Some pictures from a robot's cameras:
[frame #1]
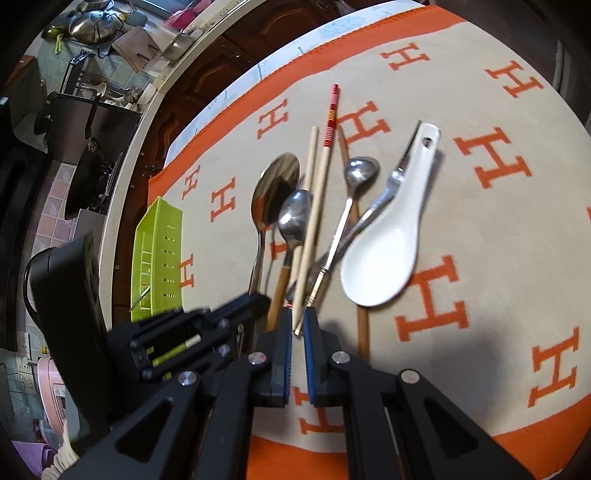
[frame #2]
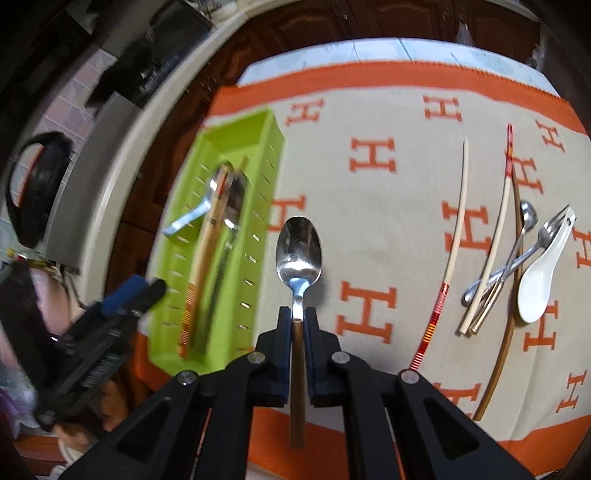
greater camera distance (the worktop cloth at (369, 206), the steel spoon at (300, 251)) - The worktop cloth.
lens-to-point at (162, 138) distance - 36.2 centimeters.
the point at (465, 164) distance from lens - 15.9 centimeters.
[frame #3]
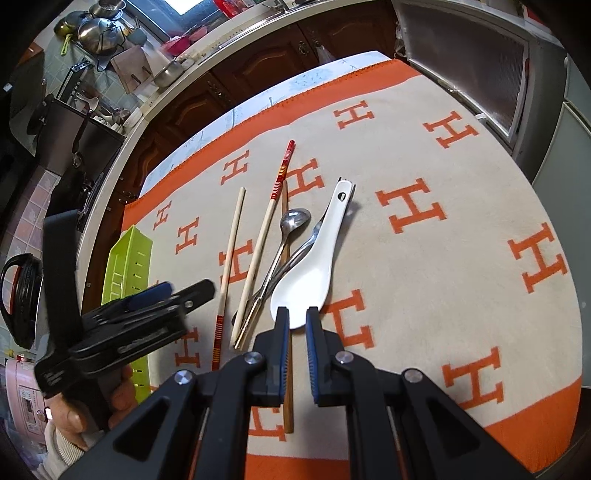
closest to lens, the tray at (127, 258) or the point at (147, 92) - The tray at (127, 258).
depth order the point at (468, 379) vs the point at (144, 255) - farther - The point at (144, 255).
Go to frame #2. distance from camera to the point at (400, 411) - 5.7 centimeters.
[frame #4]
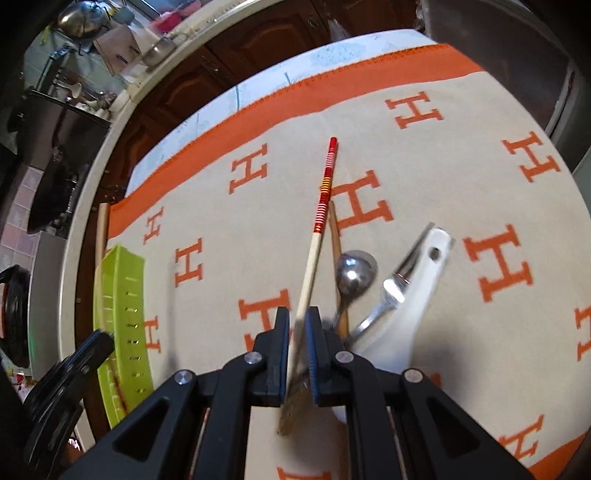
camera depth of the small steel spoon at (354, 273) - 13.9 centimeters.
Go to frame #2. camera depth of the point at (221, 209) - 25.0 centimeters.
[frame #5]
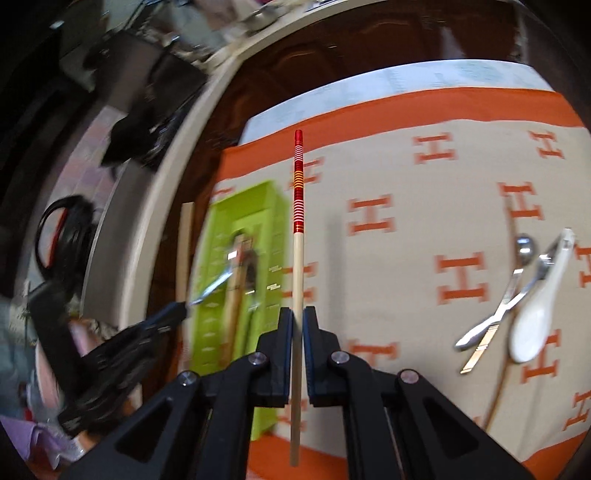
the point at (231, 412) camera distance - 5.0 centimeters.
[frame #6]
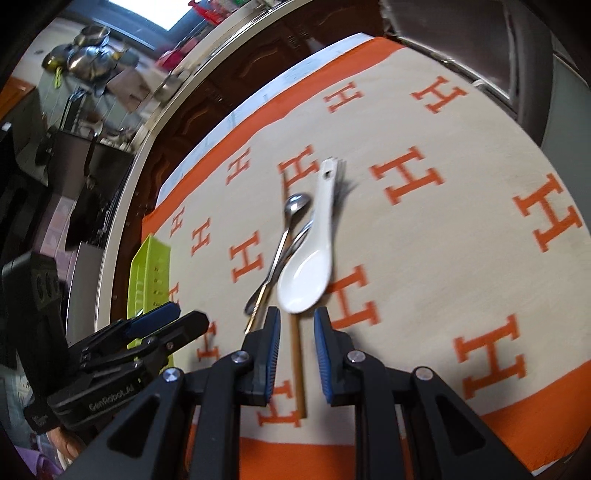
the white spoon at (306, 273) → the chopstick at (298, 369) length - 7.7 centimeters.
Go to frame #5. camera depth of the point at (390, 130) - 24.3 centimeters.
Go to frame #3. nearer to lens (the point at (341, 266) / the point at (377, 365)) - The point at (377, 365).
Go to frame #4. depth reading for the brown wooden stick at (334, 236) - 15.7 centimeters.
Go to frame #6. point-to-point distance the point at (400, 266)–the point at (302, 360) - 10.1 centimeters.
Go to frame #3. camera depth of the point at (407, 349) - 13.0 centimeters.
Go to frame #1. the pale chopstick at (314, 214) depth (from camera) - 16.6 centimeters.
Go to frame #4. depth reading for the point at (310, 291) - 15.4 centimeters.
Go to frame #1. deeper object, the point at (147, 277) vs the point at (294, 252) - The point at (147, 277).
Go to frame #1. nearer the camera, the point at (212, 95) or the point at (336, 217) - The point at (336, 217).
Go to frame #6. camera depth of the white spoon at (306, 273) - 17.4 centimeters.
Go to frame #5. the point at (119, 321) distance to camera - 34.1 centimeters.
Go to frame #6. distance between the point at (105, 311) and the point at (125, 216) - 29.9 centimeters.
